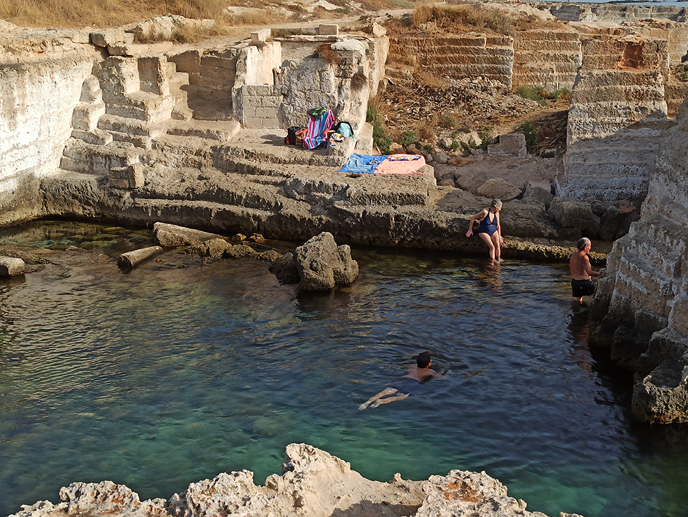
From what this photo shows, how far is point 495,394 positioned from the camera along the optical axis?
7.37 m

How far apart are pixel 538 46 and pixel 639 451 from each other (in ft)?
49.4

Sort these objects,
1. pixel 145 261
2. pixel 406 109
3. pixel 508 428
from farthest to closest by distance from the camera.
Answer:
pixel 406 109 > pixel 145 261 > pixel 508 428

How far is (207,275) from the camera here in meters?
10.8

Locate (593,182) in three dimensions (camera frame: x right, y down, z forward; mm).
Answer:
(4632, -1405, 12484)

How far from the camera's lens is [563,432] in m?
6.67

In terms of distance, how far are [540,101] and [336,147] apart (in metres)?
7.34

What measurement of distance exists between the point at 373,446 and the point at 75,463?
9.18 feet

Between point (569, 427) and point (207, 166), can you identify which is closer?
point (569, 427)

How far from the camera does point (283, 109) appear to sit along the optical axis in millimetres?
14344

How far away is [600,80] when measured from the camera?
13.1m

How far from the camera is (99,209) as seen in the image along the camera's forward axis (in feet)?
43.9

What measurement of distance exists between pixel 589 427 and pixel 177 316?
220 inches

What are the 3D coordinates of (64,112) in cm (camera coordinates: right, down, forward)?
(-579, -302, 1394)

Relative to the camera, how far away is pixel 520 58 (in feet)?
62.2

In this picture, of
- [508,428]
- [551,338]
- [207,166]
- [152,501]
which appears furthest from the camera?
[207,166]

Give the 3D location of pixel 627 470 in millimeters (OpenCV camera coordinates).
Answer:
(2574, 1926, 6109)

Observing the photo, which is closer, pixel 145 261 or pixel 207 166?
pixel 145 261

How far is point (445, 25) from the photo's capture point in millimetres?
19141

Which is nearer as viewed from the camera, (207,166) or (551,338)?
(551,338)

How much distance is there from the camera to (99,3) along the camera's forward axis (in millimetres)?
18562

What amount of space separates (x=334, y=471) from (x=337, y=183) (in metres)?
7.95

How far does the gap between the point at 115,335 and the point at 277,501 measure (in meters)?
5.16
